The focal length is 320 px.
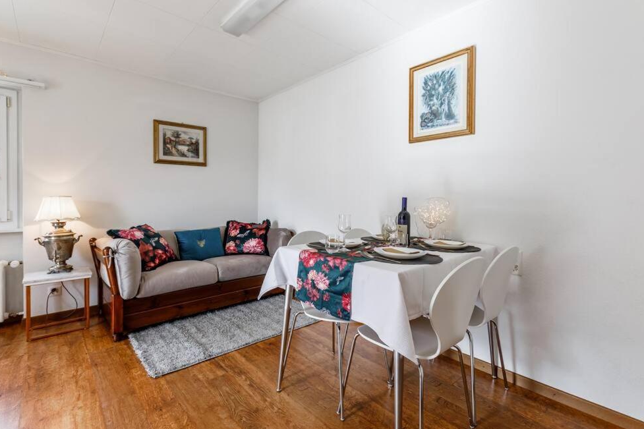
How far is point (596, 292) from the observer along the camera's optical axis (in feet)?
5.76

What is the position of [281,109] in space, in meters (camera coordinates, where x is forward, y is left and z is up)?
(4.14, 0.53, 1.36)

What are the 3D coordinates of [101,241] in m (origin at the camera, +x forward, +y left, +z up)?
(2.98, 2.04, -0.25)

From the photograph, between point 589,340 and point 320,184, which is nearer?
point 589,340

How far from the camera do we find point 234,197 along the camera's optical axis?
172 inches

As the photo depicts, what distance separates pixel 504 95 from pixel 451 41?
1.98 feet

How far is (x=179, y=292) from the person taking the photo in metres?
3.00

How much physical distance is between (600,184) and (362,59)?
2149 millimetres

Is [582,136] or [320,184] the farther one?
[320,184]

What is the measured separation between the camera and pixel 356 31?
8.58 feet

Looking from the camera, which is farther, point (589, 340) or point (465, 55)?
point (465, 55)

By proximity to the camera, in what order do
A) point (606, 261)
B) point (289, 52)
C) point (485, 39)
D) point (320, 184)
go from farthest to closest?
1. point (320, 184)
2. point (289, 52)
3. point (485, 39)
4. point (606, 261)

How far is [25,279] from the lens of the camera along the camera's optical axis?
2.62 meters

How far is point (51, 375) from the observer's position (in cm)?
211

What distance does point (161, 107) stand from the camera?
146 inches

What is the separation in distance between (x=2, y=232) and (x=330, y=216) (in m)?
3.06

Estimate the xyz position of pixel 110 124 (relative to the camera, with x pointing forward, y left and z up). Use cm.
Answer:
(339, 223, 95)

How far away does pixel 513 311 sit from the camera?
2.07m

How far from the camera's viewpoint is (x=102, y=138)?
11.0ft

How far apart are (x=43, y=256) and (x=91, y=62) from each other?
196cm

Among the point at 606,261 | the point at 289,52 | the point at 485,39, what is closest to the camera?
the point at 606,261

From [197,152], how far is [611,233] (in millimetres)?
3961

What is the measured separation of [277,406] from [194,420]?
435mm
